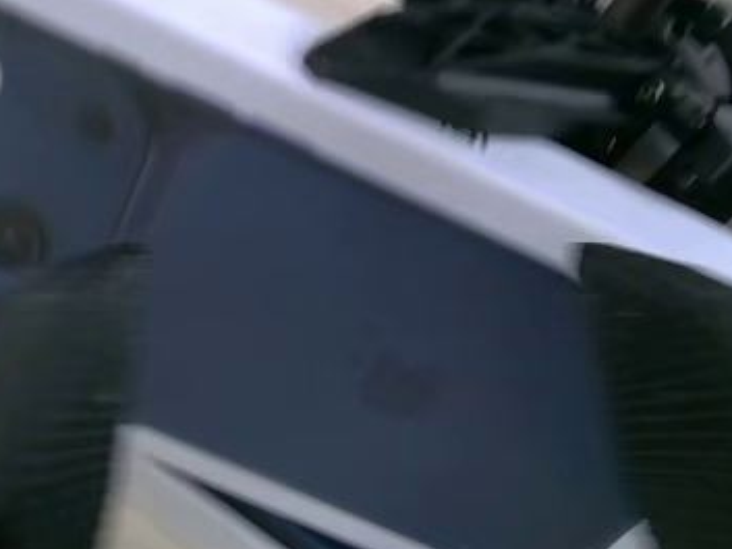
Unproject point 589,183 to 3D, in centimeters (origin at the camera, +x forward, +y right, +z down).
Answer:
(14.2, 3.8, -1.6)

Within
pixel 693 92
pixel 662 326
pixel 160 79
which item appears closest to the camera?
pixel 662 326

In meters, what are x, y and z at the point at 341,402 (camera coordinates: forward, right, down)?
(0.158, -0.005, 0.024)

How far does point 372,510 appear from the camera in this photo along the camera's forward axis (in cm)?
17.8

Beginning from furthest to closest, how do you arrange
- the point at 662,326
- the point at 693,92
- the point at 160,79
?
the point at 693,92
the point at 160,79
the point at 662,326

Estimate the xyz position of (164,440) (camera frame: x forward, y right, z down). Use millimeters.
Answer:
(171, -42, 35)

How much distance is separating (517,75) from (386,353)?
53 mm

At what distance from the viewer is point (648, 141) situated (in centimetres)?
16.1

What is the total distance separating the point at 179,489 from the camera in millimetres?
186

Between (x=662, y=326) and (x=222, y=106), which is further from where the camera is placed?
(x=222, y=106)

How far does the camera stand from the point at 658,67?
0.513ft

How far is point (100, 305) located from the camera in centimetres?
8.4

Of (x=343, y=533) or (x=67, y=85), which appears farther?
(x=343, y=533)

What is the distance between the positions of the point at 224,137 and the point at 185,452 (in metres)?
0.076

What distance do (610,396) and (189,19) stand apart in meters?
0.079

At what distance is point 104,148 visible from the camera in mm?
131

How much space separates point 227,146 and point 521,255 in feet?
0.166

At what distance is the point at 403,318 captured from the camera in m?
0.144

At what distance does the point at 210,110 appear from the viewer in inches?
4.93

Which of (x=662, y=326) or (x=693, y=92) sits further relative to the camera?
(x=693, y=92)

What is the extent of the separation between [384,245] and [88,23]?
5.9 cm

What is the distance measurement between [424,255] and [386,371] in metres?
0.026

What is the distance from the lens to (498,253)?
13.5cm
